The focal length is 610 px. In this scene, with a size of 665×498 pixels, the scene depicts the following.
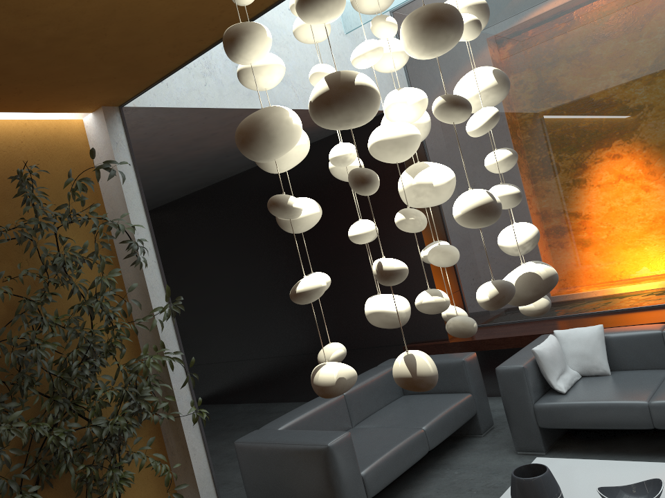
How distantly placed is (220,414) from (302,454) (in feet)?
15.2

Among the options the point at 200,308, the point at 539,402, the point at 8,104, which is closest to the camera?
the point at 8,104

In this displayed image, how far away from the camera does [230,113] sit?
4747 millimetres

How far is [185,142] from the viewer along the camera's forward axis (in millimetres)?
5318

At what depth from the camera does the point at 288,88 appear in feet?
16.8

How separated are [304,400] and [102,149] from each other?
473 centimetres

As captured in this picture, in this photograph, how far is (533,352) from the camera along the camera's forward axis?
444cm

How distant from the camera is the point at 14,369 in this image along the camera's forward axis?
11.0 feet

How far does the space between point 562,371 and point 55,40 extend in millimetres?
3846

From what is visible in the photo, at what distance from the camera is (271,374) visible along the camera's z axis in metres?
8.01

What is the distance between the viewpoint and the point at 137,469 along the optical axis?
12.4ft

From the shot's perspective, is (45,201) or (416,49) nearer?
(416,49)

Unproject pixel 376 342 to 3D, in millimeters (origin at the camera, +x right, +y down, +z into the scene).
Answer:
(490, 1039, 6802)

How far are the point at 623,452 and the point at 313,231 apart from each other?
4.02 metres

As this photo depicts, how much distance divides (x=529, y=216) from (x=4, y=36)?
15.7 feet

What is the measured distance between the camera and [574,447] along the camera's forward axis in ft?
14.4

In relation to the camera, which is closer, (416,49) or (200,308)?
(416,49)

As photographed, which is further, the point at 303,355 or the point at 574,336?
the point at 303,355

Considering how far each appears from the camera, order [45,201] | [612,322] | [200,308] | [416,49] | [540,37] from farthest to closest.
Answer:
[200,308] > [540,37] > [612,322] > [45,201] > [416,49]

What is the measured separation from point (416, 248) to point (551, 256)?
4.23ft

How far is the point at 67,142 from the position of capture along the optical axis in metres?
3.84

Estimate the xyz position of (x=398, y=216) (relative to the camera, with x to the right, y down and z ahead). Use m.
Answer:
(0.15, -0.08, 1.41)

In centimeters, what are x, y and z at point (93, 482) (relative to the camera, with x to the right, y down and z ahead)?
(-140, 137, 357)
